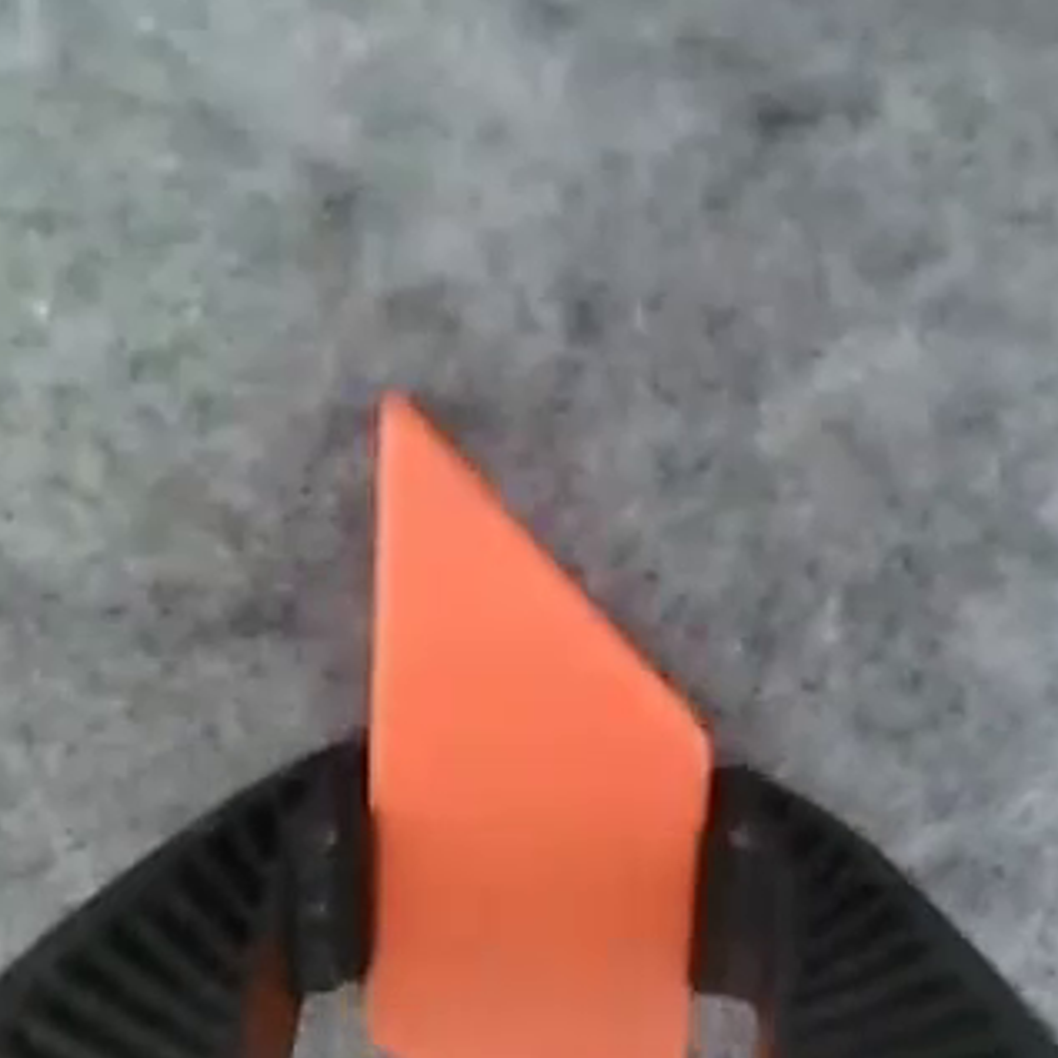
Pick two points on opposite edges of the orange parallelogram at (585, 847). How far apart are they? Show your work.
Physical size ≈ 2.5 cm
Edges: (375, 841), (699, 851)
Apparent size = √((699 - 375)² + (851 - 841)²) = 324 px
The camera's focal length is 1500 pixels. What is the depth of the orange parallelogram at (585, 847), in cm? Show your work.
Distance from the camera = focal length × physical size / apparent size = 1500 × 2.5 / 324 = 11.6 cm
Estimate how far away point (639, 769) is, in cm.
11.2
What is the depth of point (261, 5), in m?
0.103
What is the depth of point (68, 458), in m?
0.110
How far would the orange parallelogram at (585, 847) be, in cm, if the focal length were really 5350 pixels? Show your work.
Distance from the camera = focal length × physical size / apparent size = 5350 × 2.5 / 324 = 41.3 cm
